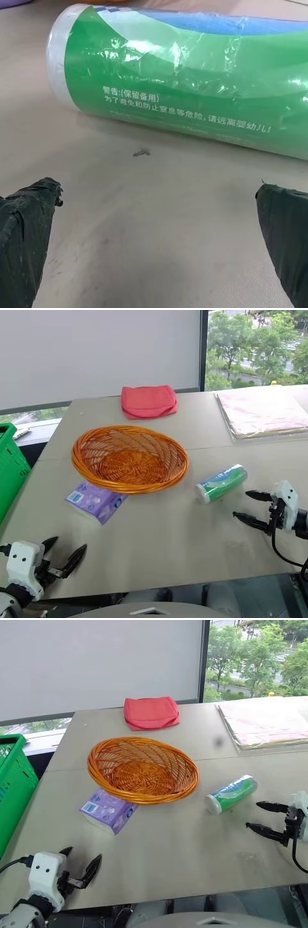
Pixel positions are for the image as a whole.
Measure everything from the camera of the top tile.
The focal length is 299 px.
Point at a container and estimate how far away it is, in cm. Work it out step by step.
Location: (209, 76)
Endpoints: (205, 137), (216, 15)
Size in the image = √((216 - 205)² + (137 - 15)²) = 122 px
Physical size ≈ 5.5 cm
Depth = focal length · physical size / size in the image = 299 · 5.5 / 122 = 13.5 cm
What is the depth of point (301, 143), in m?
0.128
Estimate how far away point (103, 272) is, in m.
0.121
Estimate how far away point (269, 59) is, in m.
0.121
